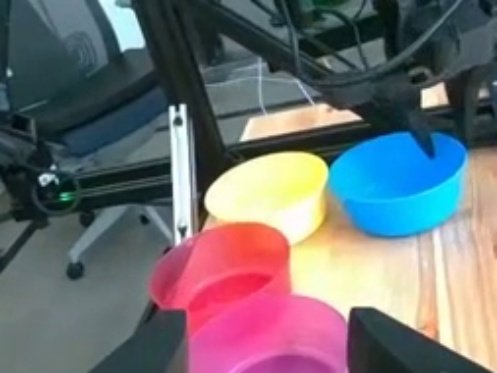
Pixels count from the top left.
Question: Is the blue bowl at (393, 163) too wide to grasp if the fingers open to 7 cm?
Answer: Yes

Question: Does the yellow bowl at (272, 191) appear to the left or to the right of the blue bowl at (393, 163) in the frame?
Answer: Left

